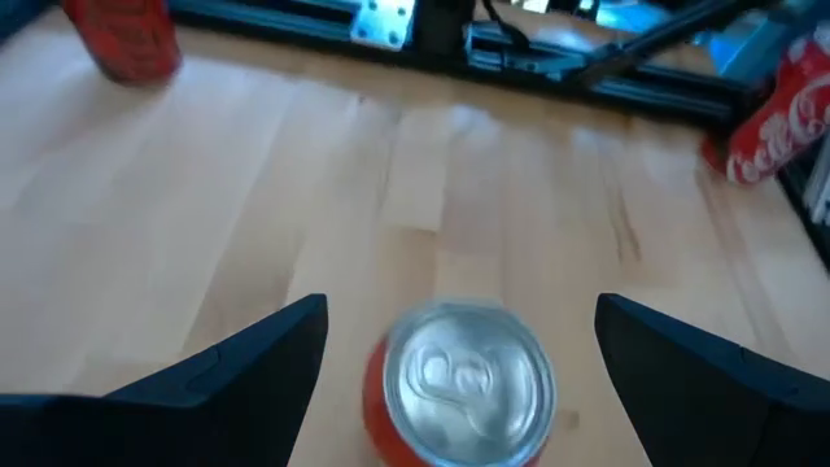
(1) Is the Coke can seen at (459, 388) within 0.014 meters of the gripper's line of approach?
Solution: nope
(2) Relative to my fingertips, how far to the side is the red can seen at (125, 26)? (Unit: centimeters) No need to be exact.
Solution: Something like 23 centimeters left.
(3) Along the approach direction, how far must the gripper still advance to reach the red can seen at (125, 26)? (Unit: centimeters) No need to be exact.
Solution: 24 centimeters in the pointing direction.
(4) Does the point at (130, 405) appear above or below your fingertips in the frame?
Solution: The point at (130, 405) appears below the fingertips in the frame.
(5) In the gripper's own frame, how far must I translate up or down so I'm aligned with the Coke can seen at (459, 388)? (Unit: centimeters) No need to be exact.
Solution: The gripper should go 3 centimeters down.
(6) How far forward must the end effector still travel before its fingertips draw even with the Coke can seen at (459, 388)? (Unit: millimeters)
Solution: Roughly 9 millimeters.
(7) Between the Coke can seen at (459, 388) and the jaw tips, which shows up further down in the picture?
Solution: In the picture, the Coke can seen at (459, 388) appears further down.
